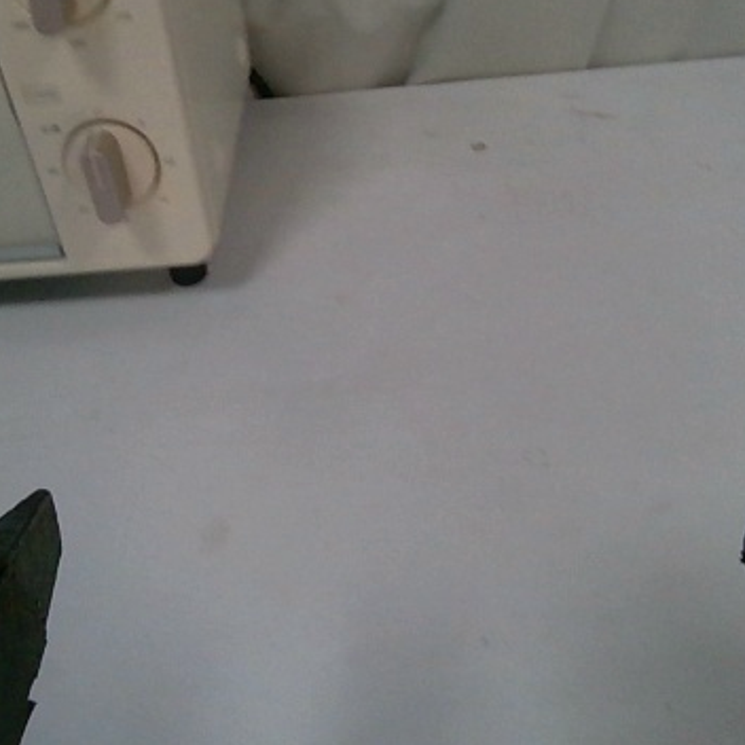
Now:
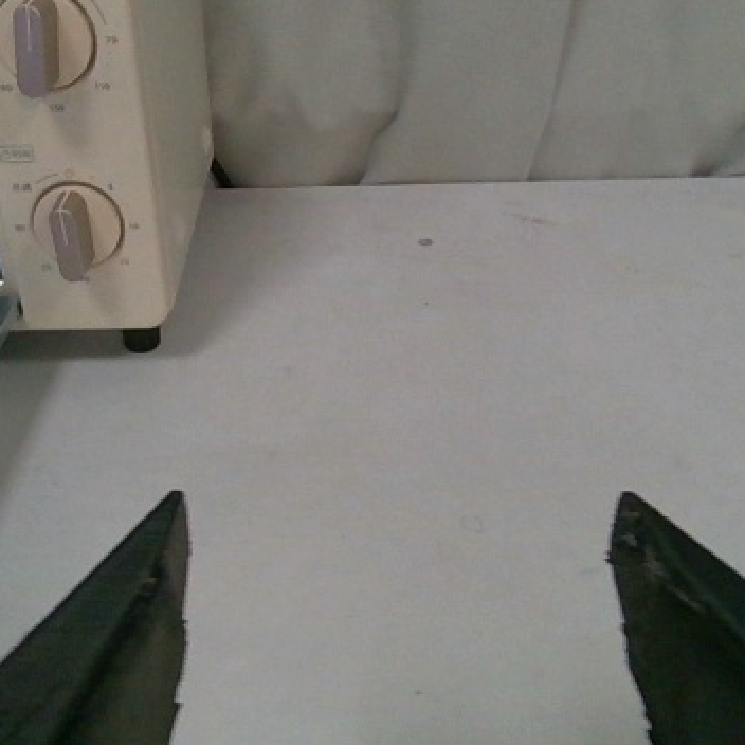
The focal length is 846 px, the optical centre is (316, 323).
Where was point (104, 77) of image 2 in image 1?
[124, 6]
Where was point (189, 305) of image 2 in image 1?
[234, 233]
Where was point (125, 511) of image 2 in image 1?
[183, 456]
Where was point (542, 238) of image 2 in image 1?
[605, 134]
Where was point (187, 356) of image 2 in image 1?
[236, 288]
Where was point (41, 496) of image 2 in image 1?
[98, 444]
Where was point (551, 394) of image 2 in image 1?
[617, 311]
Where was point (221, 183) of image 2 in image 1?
[260, 92]
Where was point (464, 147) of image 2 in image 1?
[517, 37]
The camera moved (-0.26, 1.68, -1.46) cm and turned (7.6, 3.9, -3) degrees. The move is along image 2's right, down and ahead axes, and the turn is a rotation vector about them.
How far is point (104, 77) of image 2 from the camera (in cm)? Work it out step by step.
Match in image 1: (124, 6)
Lens distortion: small
Corrected for the turn = (124, 6) rotated by (-7.6, -3.9, 3) degrees = (85, 114)
Parallax in y = 114 − 77 = 37 px
Pixels from centre = 114 − 323 = -209 px
Depth = (focal length × move down − pixels from centre × move ahead) / parallax = (846 × 1.68 − (-209) × (-1.46)) / 37 = (1421.28 − 305.14) / 37 = 1116.14 / 37 = 30.2 cm
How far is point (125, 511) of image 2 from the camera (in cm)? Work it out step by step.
Match in image 1: (183, 456)
Lens distortion: small
Corrected for the turn = (183, 456) rotated by (-7.6, -3.9, 3) degrees = (108, 568)
Parallax in y = 568 − 511 = 57 px
Pixels from centre = 568 − 323 = 245 px
Depth = (focal length × move down − pixels from centre × move ahead) / parallax = (846 × 1.68 − 245 × (-1.46)) / 57 = (1421.28 − (-357.7)) / 57 = 1778.98 / 57 = 31.2 cm
